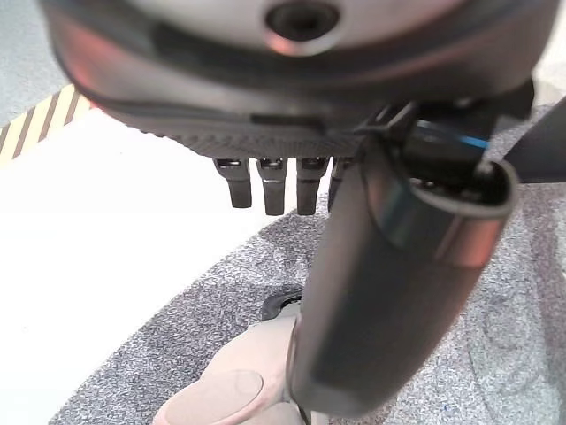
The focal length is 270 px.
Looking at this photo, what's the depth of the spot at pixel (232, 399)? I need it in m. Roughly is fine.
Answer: roughly 0.16 m
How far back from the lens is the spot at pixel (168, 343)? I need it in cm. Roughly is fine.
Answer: roughly 46 cm
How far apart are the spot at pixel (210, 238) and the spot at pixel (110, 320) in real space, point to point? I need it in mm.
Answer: roughly 219 mm
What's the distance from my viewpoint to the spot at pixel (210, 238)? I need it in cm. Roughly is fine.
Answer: roughly 49 cm
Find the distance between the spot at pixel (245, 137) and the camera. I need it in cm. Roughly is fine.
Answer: roughly 7 cm
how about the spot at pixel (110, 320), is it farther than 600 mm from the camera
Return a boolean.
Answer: false
